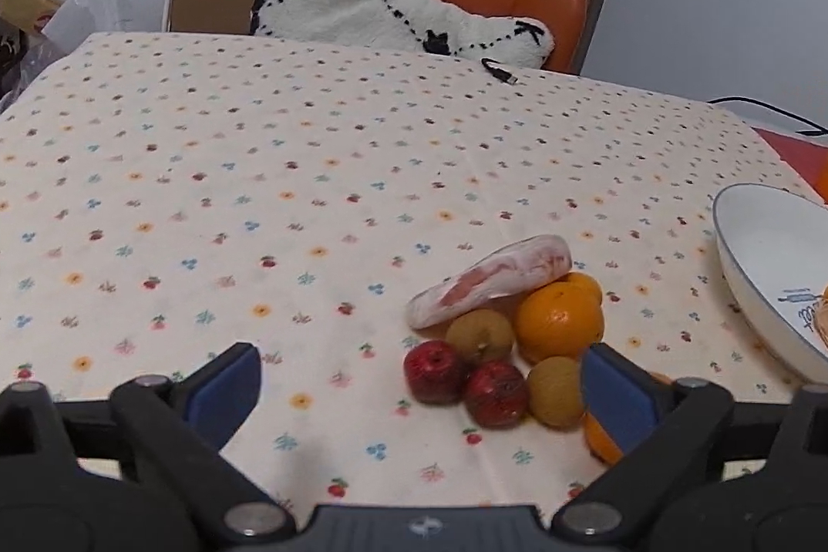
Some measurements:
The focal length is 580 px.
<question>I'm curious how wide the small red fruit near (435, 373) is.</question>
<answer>Just about 2.4 cm.</answer>
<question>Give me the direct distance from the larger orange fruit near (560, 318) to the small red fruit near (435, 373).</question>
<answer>Just about 5.8 cm.</answer>
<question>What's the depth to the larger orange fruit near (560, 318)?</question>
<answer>The larger orange fruit near (560, 318) sits about 23.2 cm away.</answer>
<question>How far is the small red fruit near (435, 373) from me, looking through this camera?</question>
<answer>It's roughly 21.1 cm from the lens.</answer>
